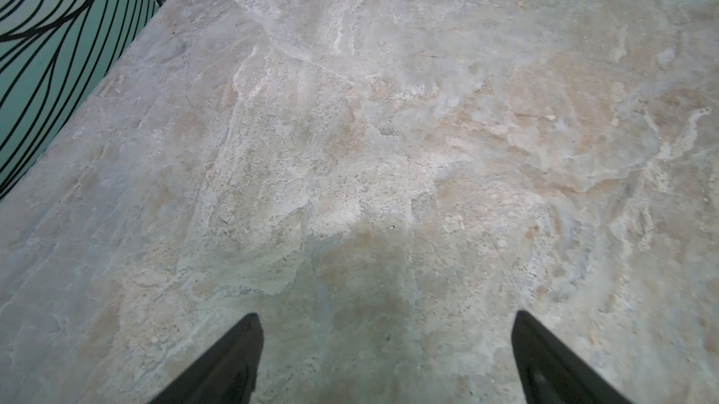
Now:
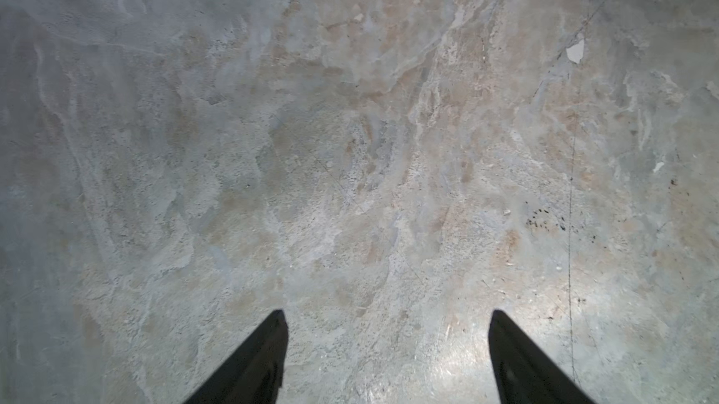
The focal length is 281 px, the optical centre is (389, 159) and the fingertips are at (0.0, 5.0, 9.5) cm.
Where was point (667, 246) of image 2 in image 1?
out of view
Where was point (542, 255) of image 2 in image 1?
out of view
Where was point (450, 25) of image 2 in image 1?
[656, 155]
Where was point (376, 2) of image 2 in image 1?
[569, 111]
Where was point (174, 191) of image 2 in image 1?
[307, 198]
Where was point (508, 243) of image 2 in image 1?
out of view
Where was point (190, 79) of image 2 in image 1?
[369, 108]
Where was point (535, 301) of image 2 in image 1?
out of view
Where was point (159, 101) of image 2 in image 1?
[332, 114]
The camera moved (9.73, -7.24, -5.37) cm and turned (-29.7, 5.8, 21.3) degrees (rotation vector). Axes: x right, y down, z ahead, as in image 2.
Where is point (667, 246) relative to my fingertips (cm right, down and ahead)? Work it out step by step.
In image 1: out of view, so can't triangulate
Estimated depth: about 22.3 cm
Right of the camera: about 22.3 cm
Down from the camera: about 6.5 cm
From the fingertips = (right, down, depth) - fingertips = (22.3, 6.5, 22.3) - (0.0, 5.0, 9.5) = (22.3, 1.5, 12.8) cm
Between the fingers? no
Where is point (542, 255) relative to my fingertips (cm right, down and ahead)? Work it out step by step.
In image 1: out of view, so can't triangulate
Estimated depth: about 22.3 cm
Right of the camera: about 12.2 cm
Down from the camera: about 7.2 cm
From the fingertips = (right, down, depth) - fingertips = (12.2, 7.2, 22.3) - (0.0, 5.0, 9.5) = (12.2, 2.2, 12.8) cm
Between the fingers? no
